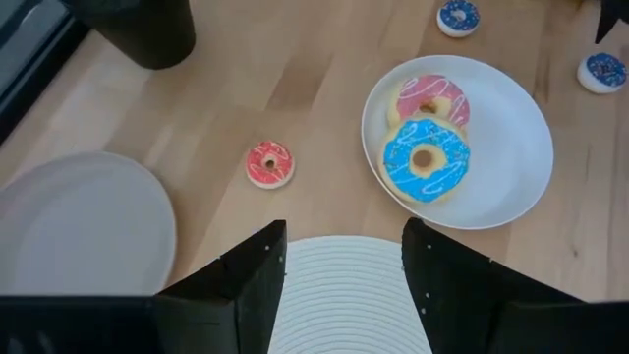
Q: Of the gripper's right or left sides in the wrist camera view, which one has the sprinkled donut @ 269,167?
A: Left.
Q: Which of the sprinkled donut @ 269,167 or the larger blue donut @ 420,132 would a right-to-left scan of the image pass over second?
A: The sprinkled donut.
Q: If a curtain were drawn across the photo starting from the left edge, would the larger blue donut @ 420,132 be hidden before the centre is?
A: No.
